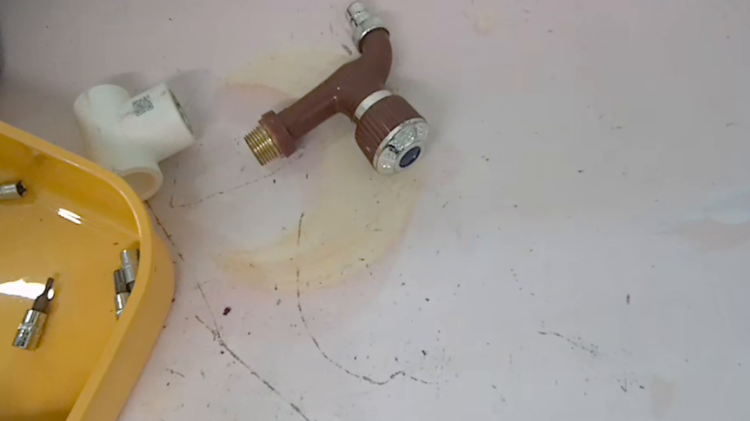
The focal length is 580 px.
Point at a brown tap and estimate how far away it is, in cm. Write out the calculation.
Location: (353, 94)
Edges: (315, 87), (412, 163)
Apparent size = √((412 − 315)² + (163 − 87)²) = 123 px
Actual size ≈ 7.2 cm
Depth = focal length × actual size ÷ apparent size = 580 × 7.2 ÷ 123 = 34.0 cm
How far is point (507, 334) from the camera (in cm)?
31.9
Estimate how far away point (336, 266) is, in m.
0.335
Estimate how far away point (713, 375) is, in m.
0.307
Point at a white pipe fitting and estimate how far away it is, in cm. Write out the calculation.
Location: (138, 130)
Edges: (88, 90), (171, 155)
Apparent size = √((171 − 88)² + (155 − 90)²) = 105 px
Actual size ≈ 5.9 cm
Depth = focal length × actual size ÷ apparent size = 580 × 5.9 ÷ 105 = 32.6 cm
